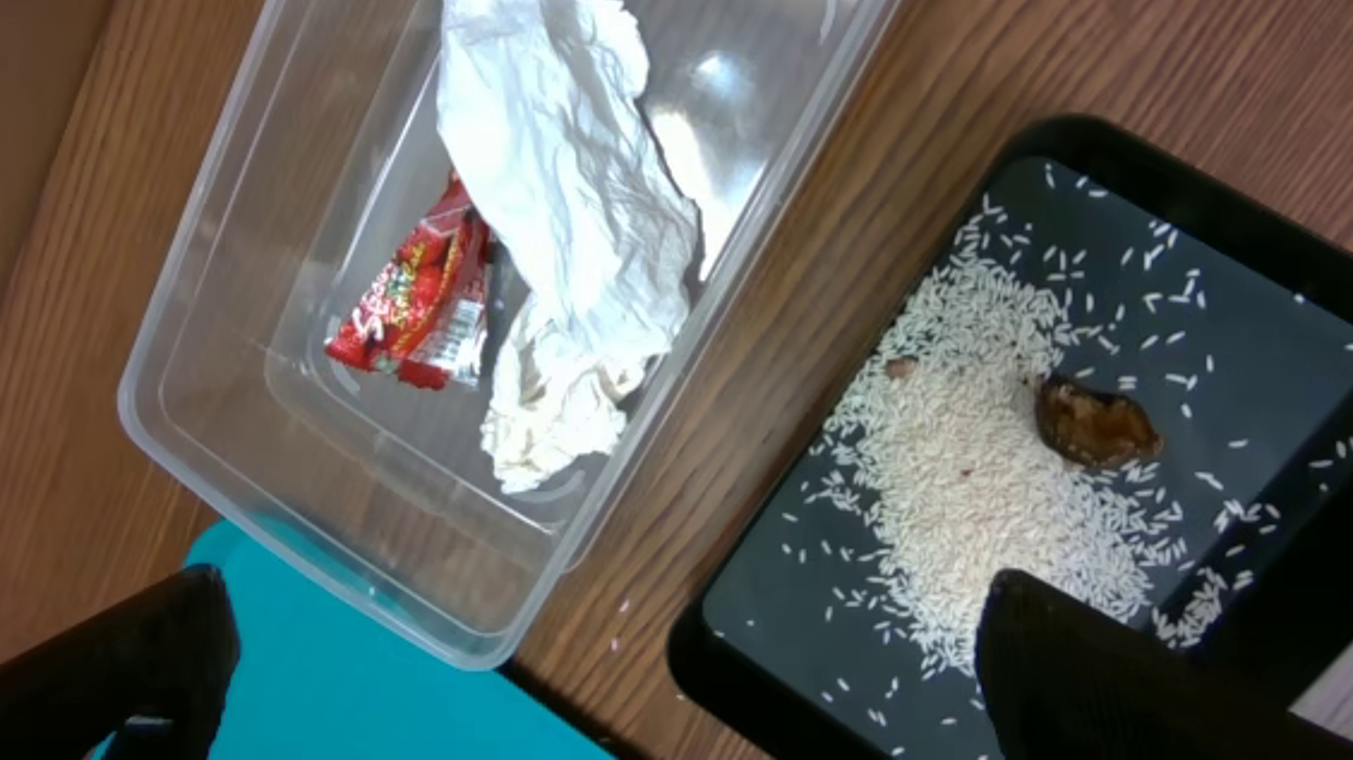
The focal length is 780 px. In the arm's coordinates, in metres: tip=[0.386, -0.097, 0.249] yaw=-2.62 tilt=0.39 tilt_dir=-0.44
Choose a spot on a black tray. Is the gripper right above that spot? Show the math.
Black tray: pixel (1080, 181)
Spot straight below the gripper: (739, 343)
Error right in the picture ≈ 0.130 m
Error up in the picture ≈ 0.070 m
Picture right, in the arm's axes = (cos(yaw), sin(yaw)) = (cos(-2.62), sin(-2.62)) = (-0.867, -0.498)
Picture up, in the arm's axes = (-sin(yaw), cos(yaw)) = (0.498, -0.867)
Move = error right × picture right + error up × picture up = 0.130 × (-0.867, -0.498) + 0.070 × (0.498, -0.867) = (-0.078, -0.125) m
New position = tip + move = (0.386, -0.097) + (-0.078, -0.125) = (0.308, -0.222) m
Distance to move = √((-0.078)² + (-0.125)²) = 0.147 m
Lined up (within 0.02 m)? 0.147 ≥ 0.02, so no
